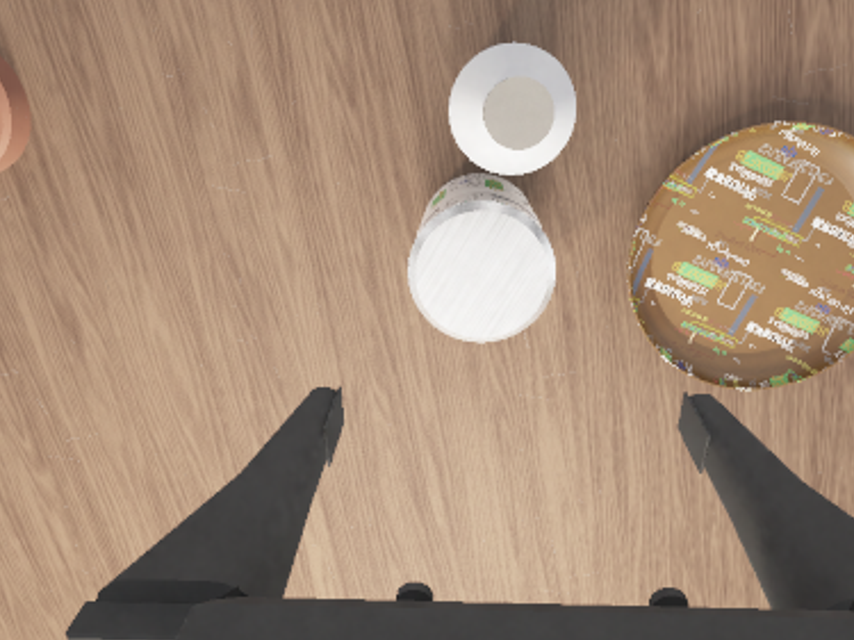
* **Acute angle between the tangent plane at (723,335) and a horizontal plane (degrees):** 0°
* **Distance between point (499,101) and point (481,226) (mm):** 62 mm
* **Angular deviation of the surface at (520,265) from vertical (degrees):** 90°
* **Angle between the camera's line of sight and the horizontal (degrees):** 68°
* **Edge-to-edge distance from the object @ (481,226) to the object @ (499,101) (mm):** 11 mm
